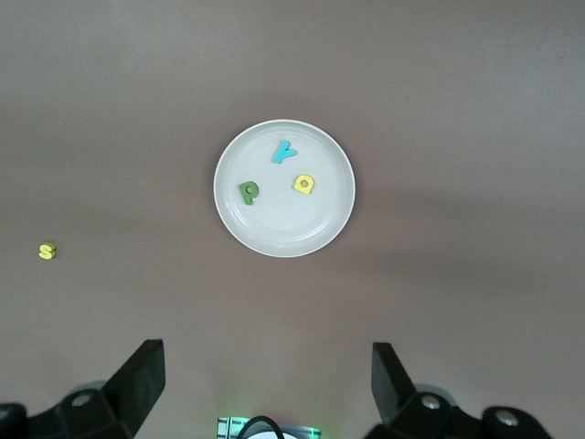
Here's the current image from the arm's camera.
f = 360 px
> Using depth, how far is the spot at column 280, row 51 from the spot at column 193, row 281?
370 mm
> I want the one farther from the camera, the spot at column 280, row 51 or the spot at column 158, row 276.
The spot at column 158, row 276
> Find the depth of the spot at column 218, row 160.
513 mm
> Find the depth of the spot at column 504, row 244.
536 mm
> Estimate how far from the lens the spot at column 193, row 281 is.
576 mm
